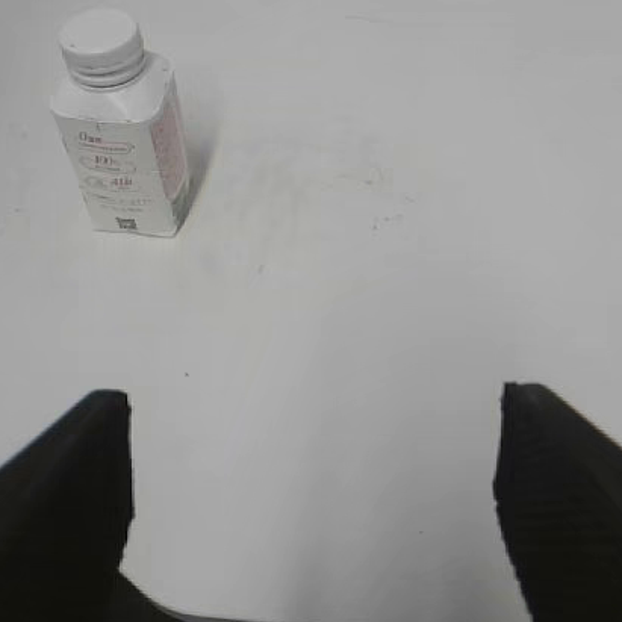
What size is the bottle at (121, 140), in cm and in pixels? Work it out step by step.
True size ≈ 12.6 cm
Endpoints: (96, 10), (139, 233)
Apparent size = √((139 − 96)² + (233 − 10)²) = 227 px
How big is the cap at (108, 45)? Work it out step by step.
True size ≈ 3.7 cm
Endpoints: (64, 57), (141, 38)
Apparent size = √((141 − 64)² + (57 − 38)²) = 79 px
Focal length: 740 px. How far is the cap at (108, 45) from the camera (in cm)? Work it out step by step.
Depth = focal length × true size ÷ apparent size = 740 × 3.7 ÷ 79 = 34.7 cm
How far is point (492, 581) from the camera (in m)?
0.32
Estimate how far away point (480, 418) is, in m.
0.37
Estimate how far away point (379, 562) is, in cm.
32.8
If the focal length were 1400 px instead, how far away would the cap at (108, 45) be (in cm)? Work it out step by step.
Depth = focal length × true size ÷ apparent size = 1400 × 3.7 ÷ 79 = 65.6 cm
